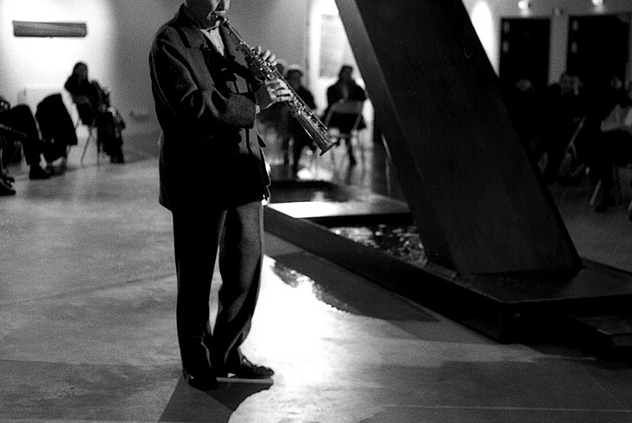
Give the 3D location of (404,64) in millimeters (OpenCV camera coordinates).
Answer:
(436, -726, 4903)

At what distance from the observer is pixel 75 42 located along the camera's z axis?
4.54 meters

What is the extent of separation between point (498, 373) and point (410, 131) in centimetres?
143

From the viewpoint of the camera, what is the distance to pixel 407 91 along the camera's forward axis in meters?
4.87

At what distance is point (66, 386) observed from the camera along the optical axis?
3.54 metres

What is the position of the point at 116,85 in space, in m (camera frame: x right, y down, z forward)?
(-0.91, -0.58, 4.59)

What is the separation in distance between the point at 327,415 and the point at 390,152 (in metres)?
1.86

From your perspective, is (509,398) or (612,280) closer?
(509,398)

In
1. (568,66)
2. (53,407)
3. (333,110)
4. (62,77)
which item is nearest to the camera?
(53,407)

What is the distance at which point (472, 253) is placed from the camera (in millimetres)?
4723

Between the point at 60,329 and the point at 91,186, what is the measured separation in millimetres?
869

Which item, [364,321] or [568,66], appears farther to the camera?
[568,66]

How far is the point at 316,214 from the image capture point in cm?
641

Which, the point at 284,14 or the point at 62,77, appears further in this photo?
the point at 284,14

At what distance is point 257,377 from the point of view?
3670 millimetres

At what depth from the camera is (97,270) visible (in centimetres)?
510

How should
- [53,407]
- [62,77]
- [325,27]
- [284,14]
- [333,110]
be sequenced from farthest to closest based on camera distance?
[333,110] > [325,27] > [284,14] > [62,77] > [53,407]

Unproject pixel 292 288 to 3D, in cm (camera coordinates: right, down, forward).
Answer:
(-12, 39, 513)

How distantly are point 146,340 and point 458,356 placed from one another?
1.27m

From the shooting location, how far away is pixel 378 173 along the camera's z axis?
10522 mm

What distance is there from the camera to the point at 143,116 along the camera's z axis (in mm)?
4642

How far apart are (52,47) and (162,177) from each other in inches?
53.0

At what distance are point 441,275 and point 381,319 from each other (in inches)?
14.2
